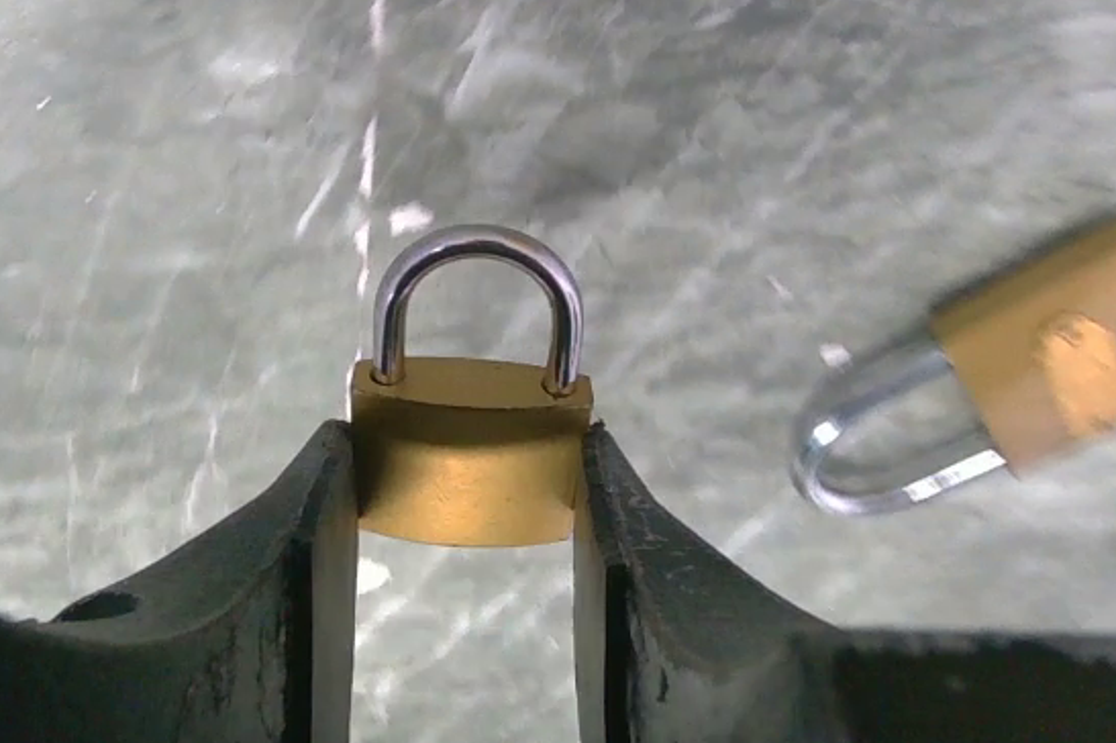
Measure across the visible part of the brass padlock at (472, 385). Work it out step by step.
Real size: about 3.7 cm
Endpoints: (351, 385), (590, 385)
Size in the image = 590 - 351 = 239 px
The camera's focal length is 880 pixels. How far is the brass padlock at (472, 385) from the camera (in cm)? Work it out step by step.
Distance = focal length * real size / size in the image = 880 * 3.7 / 239 = 13.6 cm
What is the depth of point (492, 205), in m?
0.180
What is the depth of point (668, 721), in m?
0.062
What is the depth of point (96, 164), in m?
0.164
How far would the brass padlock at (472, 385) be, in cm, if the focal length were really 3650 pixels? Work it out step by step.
Distance = focal length * real size / size in the image = 3650 * 3.7 / 239 = 56.5 cm
